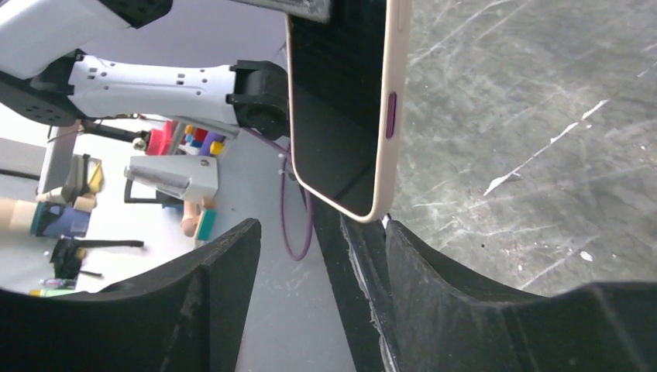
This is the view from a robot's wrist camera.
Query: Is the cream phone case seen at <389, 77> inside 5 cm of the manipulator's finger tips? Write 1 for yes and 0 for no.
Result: 0
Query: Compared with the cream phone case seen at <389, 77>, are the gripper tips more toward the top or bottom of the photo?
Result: bottom
